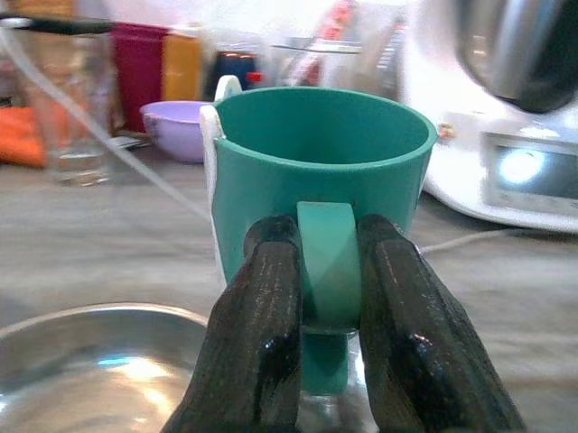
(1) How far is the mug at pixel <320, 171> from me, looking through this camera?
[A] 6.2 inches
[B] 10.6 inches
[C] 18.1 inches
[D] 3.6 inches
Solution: [D]
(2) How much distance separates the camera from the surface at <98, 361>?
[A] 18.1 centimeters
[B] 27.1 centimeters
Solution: [A]
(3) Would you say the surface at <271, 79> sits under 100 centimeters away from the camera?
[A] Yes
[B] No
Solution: [A]
